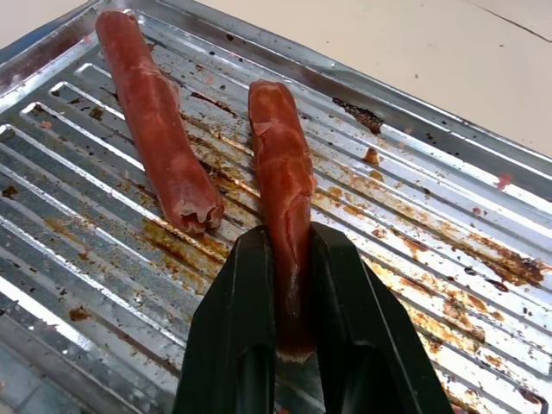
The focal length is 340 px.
Question: what is the distance from camera to the spot at pixel (391, 162) minus the distance to the spot at pixel (511, 312)
Answer: 2.2 centimetres.

Question: what is the distance from camera to the spot at pixel (456, 147) minus the distance to the spot at pixel (310, 254)
Answer: 3.7 centimetres.

Question: What's the camera depth reading for the spot at pixel (444, 266)?
Answer: 10.7 centimetres.

Question: If I'm looking through this camera, how far away is the spot at pixel (512, 143)?
Answer: 12.2 centimetres.

Question: Range to the spot at pixel (249, 166)?
Answer: 12.1 centimetres.

Question: How far would I have to move to get from the spot at pixel (511, 312) to the spot at pixel (249, 166) in a straight line?
Answer: 9.4 centimetres.

Question: Any idea how far the spot at pixel (444, 266) is from the spot at pixel (391, 162)?
Answer: 4.0 centimetres.

